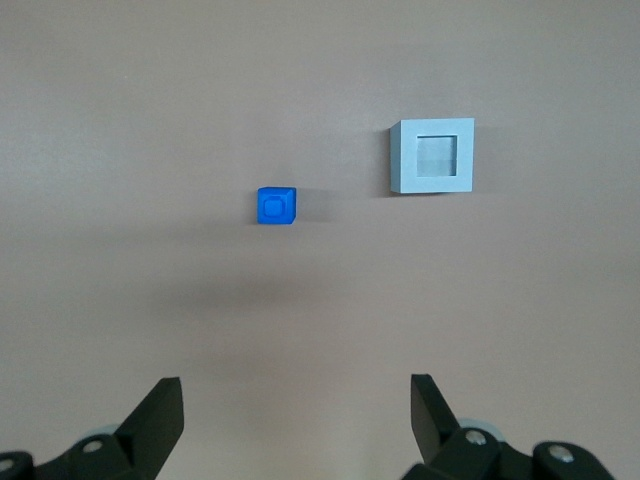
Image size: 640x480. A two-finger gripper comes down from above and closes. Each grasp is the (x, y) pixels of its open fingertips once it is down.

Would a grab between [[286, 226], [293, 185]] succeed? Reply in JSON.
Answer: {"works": true}

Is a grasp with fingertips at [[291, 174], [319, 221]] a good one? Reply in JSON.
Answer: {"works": false, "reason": "slips"}

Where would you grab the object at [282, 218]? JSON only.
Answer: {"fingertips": [[253, 205], [302, 205]]}

